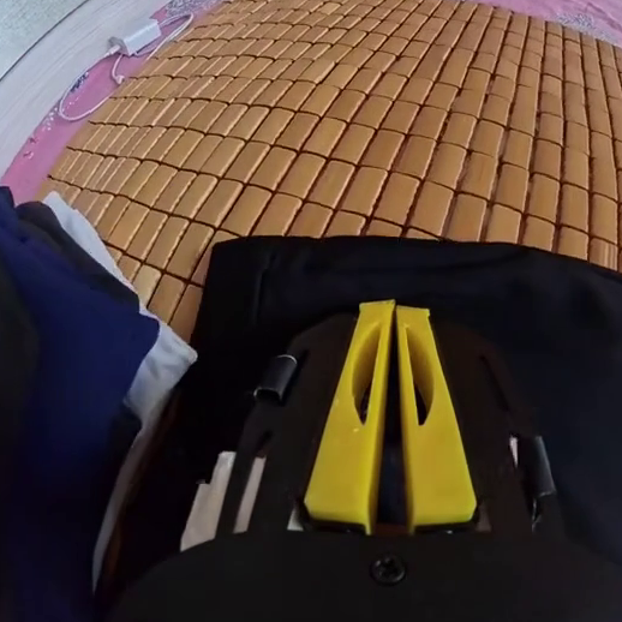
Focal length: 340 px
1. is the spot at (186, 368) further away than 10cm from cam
yes
